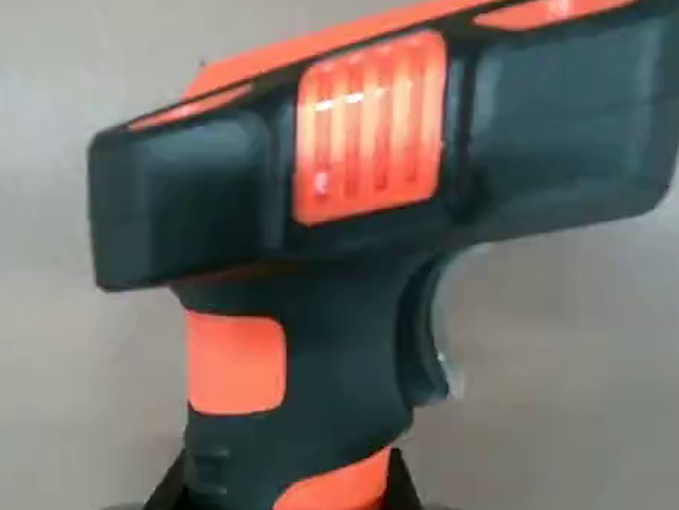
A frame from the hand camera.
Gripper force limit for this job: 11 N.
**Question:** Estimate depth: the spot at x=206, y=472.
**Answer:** 112 millimeters

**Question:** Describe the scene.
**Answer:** A black and orange handheld device with a pistol-style grip and a trigger fills most of the view. It looks like a scanner, and it is set against a plain grayish background. The image is a little blurry, and dark gripper parts are partly visible at the bottom edge.

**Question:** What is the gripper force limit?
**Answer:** The gripper force limit is 11 N.

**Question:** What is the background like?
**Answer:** A plain, grayish surface

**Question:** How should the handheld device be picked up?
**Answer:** Grip it firmly around the handle and avoid squeezing the trigger.

